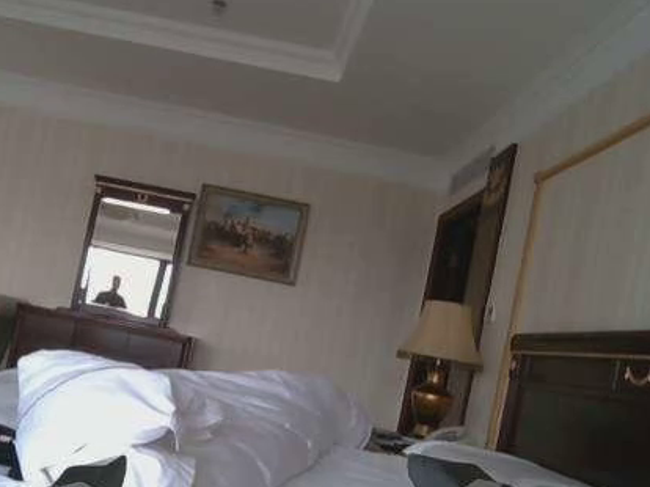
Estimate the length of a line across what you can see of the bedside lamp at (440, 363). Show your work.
Physical size ≈ 55.3 cm
Edge pixels: (429, 300), (448, 407)
Size in the image = sqrt((448 - 429)^2 + (407 - 300)^2) = 109 px
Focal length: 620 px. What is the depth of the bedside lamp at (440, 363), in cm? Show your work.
Depth = focal length * physical size / size in the image = 620 * 55.3 / 109 = 314.6 cm
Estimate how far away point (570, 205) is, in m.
2.629
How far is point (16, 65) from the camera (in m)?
4.291
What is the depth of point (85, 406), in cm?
95.5
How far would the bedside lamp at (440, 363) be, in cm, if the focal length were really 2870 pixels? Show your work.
Depth = focal length * physical size / size in the image = 2870 * 55.3 / 109 = 1456.1 cm
